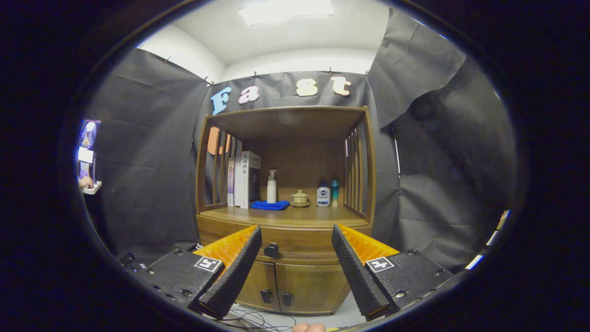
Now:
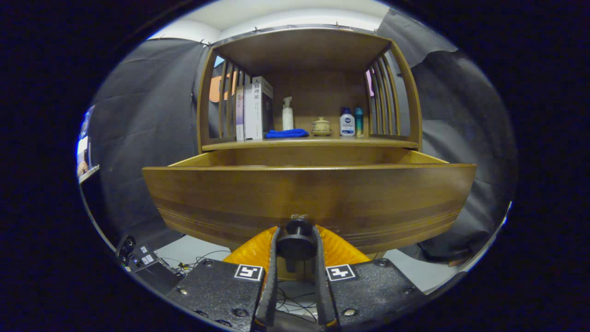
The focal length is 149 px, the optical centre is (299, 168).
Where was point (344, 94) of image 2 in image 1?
[324, 163]
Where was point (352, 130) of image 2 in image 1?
[327, 201]
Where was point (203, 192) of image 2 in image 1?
hidden
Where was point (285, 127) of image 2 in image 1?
[268, 197]
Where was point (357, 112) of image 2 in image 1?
[333, 184]
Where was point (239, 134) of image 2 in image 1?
[230, 201]
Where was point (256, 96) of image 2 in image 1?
[244, 171]
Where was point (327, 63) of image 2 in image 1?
[309, 135]
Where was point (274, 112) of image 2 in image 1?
[261, 182]
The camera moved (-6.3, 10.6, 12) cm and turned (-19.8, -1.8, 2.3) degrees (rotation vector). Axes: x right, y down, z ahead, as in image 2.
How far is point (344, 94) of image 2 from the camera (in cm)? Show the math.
Match in image 1: (324, 163)
Lens distortion: too large to triangulate
Depth ≈ 54.5 cm
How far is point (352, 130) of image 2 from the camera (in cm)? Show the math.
Match in image 1: (327, 201)
Lens distortion: too large to triangulate
Depth ≈ 55.5 cm
